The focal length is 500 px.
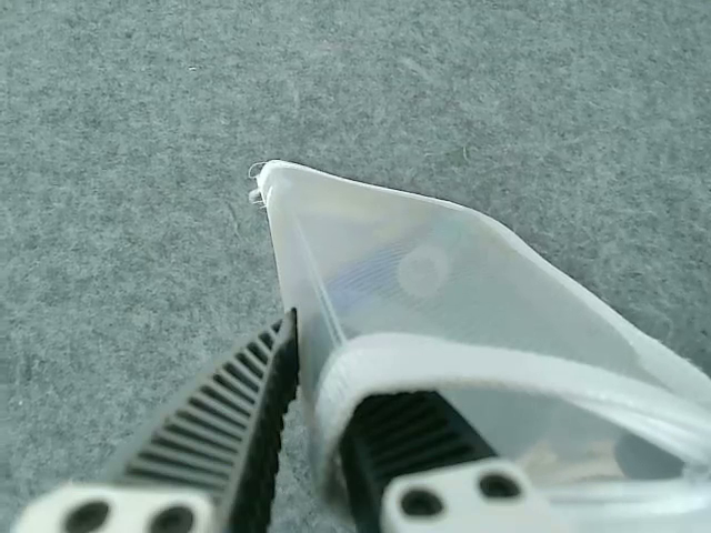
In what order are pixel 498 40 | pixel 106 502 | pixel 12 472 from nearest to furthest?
pixel 106 502 < pixel 12 472 < pixel 498 40

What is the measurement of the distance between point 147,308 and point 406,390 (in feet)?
0.669

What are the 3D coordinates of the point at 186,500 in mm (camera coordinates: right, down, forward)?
(-24, 32, 71)

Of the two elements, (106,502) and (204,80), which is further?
(204,80)

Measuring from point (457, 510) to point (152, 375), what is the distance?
220mm

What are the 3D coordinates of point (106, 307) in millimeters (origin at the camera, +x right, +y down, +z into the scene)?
(-131, 19, 264)

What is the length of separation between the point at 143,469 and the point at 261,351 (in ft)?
0.133

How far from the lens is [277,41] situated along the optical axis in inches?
12.46

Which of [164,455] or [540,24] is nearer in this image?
[164,455]

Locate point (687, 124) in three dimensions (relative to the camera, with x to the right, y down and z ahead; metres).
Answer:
(0.207, -0.091, 0.312)

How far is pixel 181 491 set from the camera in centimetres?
7.3

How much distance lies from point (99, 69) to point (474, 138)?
0.759 ft

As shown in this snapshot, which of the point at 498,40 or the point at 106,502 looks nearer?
the point at 106,502

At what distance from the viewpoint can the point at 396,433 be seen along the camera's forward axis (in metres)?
0.090

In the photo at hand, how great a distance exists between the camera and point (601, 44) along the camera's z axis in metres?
0.329

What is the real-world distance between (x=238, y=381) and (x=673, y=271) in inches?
10.69

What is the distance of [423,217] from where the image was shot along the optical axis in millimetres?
284

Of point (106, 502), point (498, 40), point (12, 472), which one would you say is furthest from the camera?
point (498, 40)

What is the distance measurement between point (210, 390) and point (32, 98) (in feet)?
0.933

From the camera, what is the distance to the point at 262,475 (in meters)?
0.095

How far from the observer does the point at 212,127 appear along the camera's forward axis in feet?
0.977

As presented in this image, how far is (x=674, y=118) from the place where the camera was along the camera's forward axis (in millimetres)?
314

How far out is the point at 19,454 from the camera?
0.242m
